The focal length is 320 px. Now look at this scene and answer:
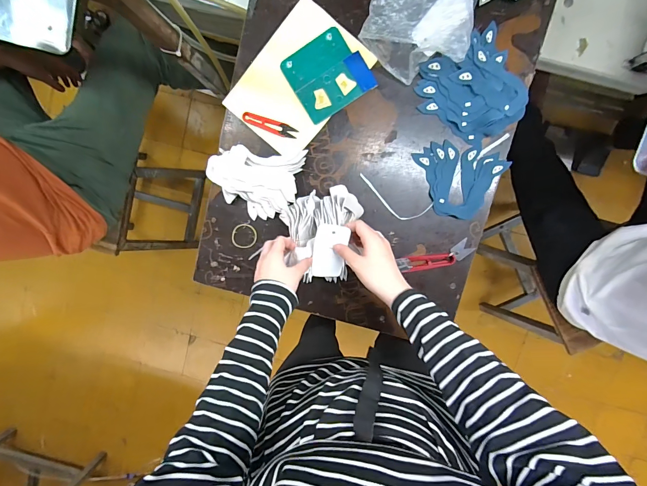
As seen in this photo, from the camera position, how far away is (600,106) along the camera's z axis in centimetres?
108.5

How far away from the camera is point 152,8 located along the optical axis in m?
0.458

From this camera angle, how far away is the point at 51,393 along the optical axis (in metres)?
1.440

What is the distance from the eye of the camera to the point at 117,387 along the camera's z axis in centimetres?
138.5

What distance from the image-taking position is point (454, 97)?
1.766ft

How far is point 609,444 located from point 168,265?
1978 millimetres

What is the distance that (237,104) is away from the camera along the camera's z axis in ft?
1.863

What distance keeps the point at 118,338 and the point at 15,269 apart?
19.46 inches

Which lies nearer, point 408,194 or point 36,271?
point 408,194

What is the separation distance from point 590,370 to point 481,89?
4.375 ft

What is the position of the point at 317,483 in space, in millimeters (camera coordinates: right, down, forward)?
(-5, 193, 258)

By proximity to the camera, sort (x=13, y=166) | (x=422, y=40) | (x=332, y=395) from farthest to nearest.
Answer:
(x=13, y=166) → (x=422, y=40) → (x=332, y=395)

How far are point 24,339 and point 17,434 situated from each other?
1.402 ft

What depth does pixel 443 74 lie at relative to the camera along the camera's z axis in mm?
534

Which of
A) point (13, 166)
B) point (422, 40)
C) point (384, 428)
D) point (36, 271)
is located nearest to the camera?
point (384, 428)

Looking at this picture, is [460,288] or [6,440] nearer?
[460,288]

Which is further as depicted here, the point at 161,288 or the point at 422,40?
the point at 161,288

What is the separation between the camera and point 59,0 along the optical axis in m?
0.650

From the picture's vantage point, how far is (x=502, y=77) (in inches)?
20.56

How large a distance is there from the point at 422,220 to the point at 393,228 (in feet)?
0.172

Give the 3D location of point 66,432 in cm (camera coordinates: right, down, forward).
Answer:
(-113.5, 83.6, 142.1)

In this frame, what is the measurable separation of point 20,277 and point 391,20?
1.681 m

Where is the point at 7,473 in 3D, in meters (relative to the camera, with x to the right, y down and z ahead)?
(-1.367, 0.995, 1.391)
